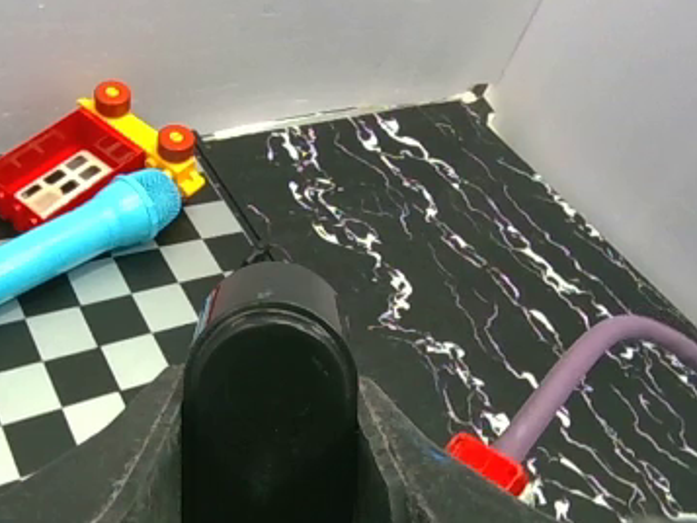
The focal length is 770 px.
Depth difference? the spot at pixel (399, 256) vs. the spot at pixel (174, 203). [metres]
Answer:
0.122 meters
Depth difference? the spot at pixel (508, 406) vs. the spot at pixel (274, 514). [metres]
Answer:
0.458 meters
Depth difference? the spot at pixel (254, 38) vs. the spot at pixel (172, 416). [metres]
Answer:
0.538 meters
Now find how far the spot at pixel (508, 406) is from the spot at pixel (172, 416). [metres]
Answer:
0.493 meters
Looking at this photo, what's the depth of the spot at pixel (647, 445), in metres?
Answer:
0.595 meters
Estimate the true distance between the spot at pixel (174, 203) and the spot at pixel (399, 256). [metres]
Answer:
0.209 meters
